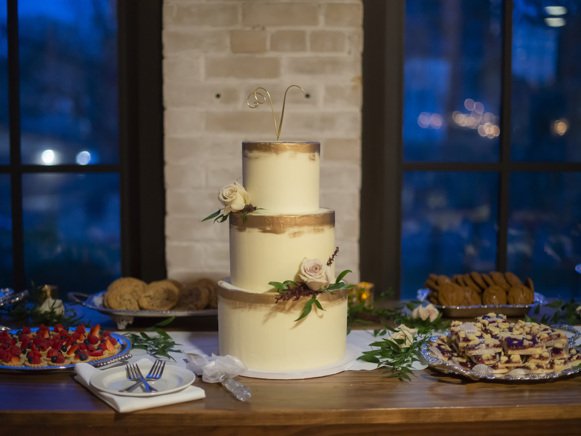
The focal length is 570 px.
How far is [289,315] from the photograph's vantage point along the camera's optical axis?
1296mm

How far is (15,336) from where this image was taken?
149 cm

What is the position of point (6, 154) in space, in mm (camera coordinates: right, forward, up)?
(-1173, 2321, 261)

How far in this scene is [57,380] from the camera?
1311 millimetres

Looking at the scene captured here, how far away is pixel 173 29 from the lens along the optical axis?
80.6 inches

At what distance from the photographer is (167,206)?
210cm

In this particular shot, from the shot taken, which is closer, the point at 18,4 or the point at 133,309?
the point at 133,309

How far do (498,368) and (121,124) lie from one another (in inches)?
64.0

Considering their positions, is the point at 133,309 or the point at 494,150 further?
the point at 494,150

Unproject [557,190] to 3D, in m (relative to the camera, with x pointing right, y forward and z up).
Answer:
(1.14, 2.43, 0.12)

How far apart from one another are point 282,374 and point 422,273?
133 cm

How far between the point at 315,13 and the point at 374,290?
1088 millimetres

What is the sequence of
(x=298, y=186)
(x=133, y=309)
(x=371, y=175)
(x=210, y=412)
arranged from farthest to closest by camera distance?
(x=371, y=175), (x=133, y=309), (x=298, y=186), (x=210, y=412)

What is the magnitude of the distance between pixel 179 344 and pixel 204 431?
44cm

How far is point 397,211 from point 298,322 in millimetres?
1109

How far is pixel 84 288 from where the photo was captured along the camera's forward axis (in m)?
2.42

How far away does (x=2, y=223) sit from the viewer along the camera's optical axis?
2.37 metres

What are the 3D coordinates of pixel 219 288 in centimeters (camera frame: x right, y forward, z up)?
(-17, 138, -17)

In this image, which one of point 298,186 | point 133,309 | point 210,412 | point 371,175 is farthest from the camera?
point 371,175

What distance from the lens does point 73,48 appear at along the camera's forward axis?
231 cm

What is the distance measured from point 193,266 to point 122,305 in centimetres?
40

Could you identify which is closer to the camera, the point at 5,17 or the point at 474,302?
the point at 474,302

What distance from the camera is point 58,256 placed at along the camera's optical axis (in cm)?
242
